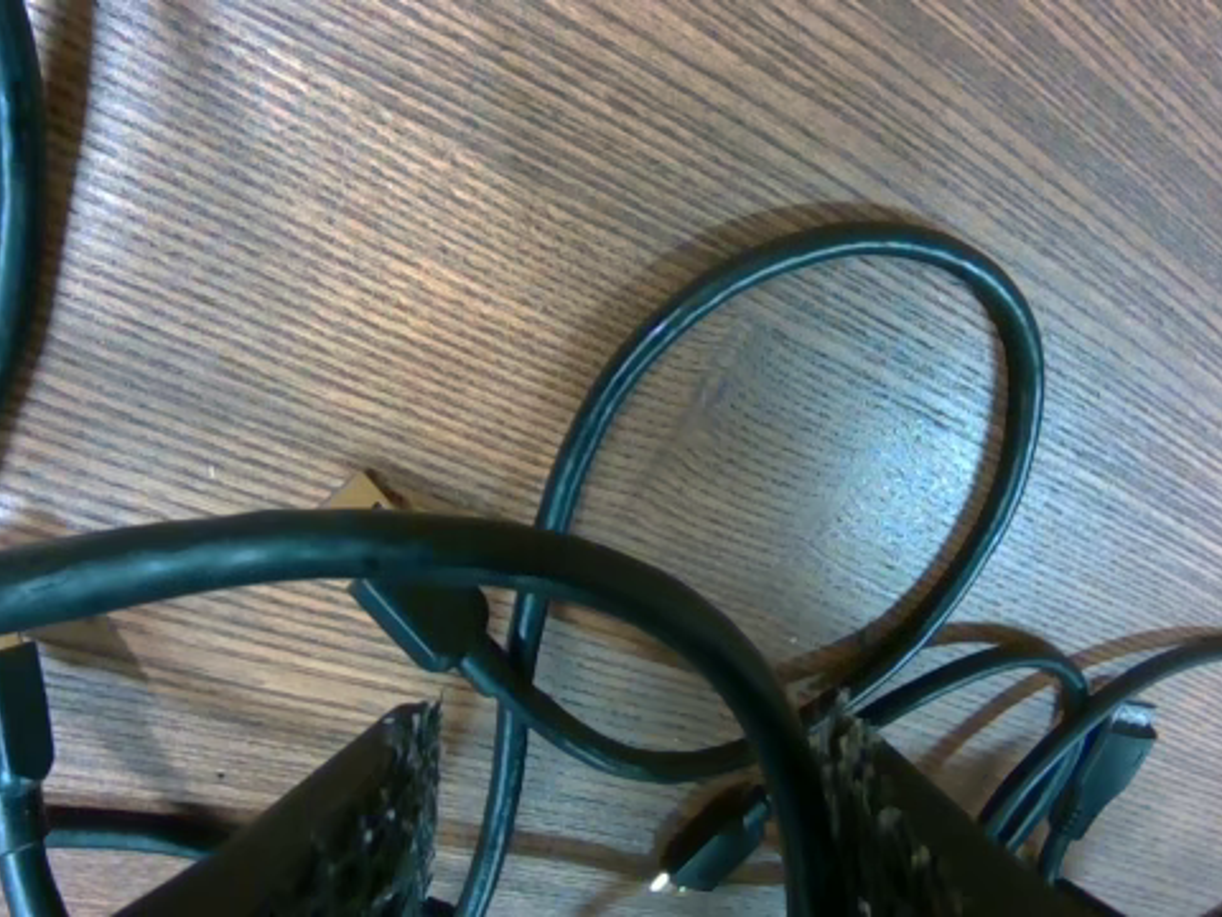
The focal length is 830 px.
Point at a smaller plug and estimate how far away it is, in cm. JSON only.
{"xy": [714, 844], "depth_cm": 18.7}
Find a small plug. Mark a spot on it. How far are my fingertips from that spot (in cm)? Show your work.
Where the fingertips would meet: at (629, 753), depth ≈ 9.5 cm
Small plug: at (1126, 737), depth ≈ 21.7 cm
Ahead = object depth - fingertip depth = 21.7 - 9.5 = 12.2 cm
Right of the fingertips ≈ 13.1 cm
Down from the fingertips ≈ 4.0 cm
Straight-line distance = sqrt(ahead^2 + right^2 + down^2) = sqrt(12.2^2 + 13.1^2 + 4.0^2) = 18.3 cm
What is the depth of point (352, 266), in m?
0.117
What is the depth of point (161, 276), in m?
0.111
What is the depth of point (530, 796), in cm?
17.0
